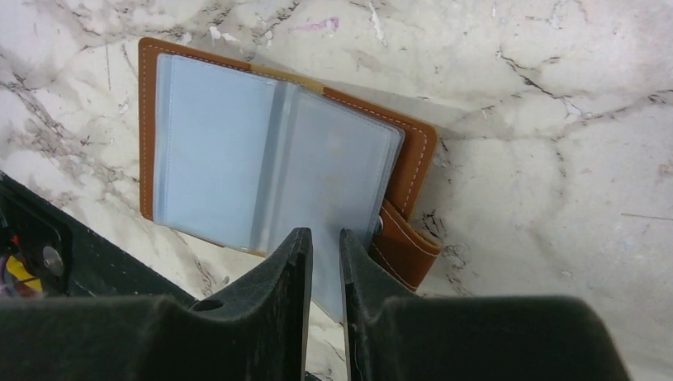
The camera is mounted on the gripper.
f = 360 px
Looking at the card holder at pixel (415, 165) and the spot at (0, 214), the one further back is the spot at (0, 214).
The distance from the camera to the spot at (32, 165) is 313mm.
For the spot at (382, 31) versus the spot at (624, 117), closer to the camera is the spot at (624, 117).
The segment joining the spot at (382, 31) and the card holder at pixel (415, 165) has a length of 58mm.
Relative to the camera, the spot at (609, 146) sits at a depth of 124mm.
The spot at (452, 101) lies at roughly 144mm from the camera.
